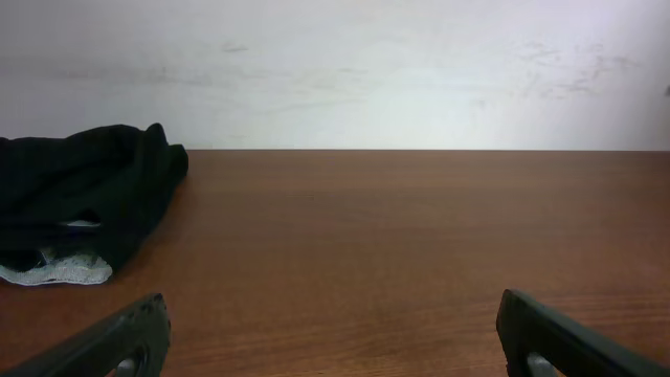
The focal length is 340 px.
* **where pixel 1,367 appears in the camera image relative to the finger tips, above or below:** Below
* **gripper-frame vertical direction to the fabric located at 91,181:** Down
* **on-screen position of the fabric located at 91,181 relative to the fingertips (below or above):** Above
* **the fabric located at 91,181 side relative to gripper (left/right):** Left
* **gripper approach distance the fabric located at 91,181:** 9.7 inches
